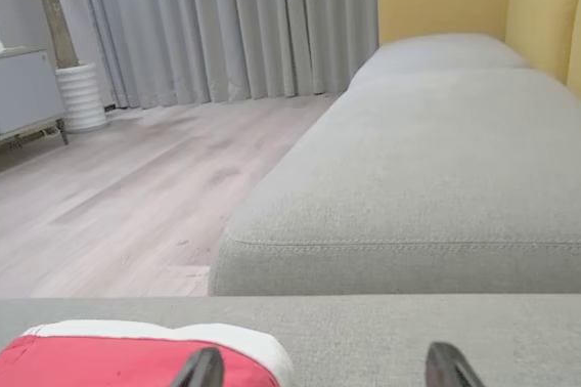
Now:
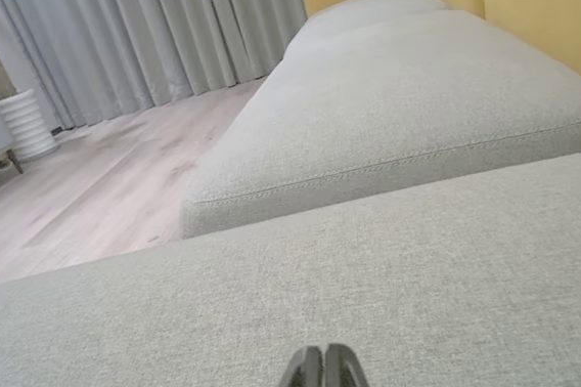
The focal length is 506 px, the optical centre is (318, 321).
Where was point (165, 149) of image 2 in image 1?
[212, 149]
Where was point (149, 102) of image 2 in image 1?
[206, 97]
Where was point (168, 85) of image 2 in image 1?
[228, 84]
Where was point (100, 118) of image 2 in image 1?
[155, 103]
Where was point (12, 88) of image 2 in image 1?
[75, 59]
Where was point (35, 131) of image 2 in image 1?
[88, 105]
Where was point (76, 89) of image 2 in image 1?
[137, 71]
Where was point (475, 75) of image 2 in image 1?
[565, 159]
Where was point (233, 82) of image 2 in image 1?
[293, 93]
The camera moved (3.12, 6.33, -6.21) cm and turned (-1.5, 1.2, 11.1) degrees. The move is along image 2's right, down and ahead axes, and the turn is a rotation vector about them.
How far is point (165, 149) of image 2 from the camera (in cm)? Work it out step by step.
In image 1: (212, 149)
Lens distortion: small
Without the rotation = (212, 149) rotated by (1.5, -1.2, -11.1) degrees = (167, 158)
Disparity in y = 158 - 149 = 9 px, too small to triangulate
Depth by eye ≈ 232.4 cm
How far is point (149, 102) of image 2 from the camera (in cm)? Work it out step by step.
In image 1: (206, 97)
Lens distortion: small
Without the rotation = (206, 97) rotated by (1.5, -1.2, -11.1) degrees = (150, 107)
Disparity in y = 107 - 102 = 5 px, too small to triangulate
Depth by eye ≈ 349.4 cm
